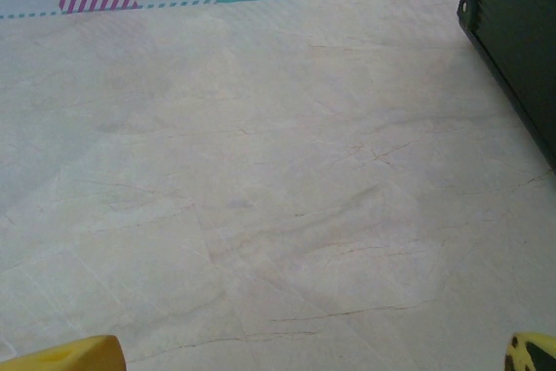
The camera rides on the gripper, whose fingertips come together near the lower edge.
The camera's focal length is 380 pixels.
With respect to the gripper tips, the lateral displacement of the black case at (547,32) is 0.112 m right.
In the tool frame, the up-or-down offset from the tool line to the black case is 0.068 m up.
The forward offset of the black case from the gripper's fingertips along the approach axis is 0.131 m.
